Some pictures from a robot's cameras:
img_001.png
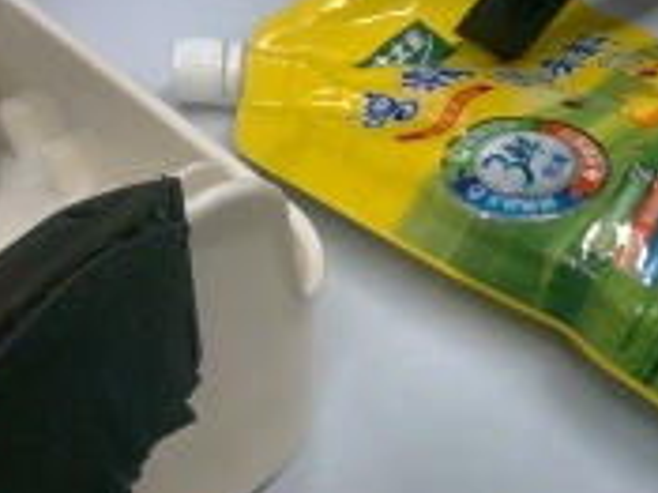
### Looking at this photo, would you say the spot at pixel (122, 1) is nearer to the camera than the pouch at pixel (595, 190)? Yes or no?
No.

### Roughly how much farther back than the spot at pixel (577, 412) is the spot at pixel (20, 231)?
~4.5 cm.

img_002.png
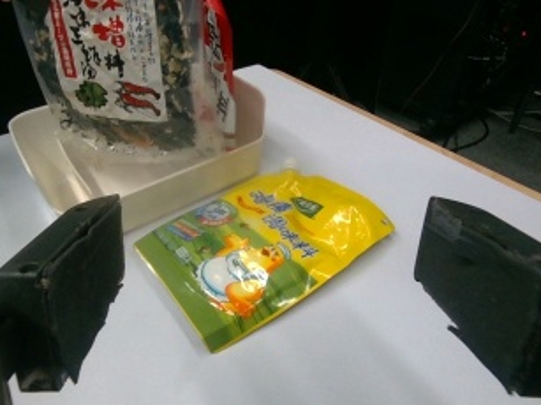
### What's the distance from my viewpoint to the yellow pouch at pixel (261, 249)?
~32.1 cm.

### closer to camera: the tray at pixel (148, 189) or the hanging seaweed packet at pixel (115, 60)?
The hanging seaweed packet.

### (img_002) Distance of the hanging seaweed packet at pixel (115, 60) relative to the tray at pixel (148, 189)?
~11.4 cm.

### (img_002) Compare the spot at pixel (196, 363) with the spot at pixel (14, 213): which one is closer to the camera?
The spot at pixel (196, 363).

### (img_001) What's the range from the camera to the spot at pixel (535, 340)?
~20.0 cm.

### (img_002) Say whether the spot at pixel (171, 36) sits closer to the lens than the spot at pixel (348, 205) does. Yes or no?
Yes.

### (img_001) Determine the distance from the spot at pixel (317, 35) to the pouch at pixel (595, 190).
~11.0 cm.

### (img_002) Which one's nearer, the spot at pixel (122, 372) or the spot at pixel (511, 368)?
The spot at pixel (511, 368).

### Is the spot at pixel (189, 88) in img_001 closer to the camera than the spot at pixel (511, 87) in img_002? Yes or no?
Yes.

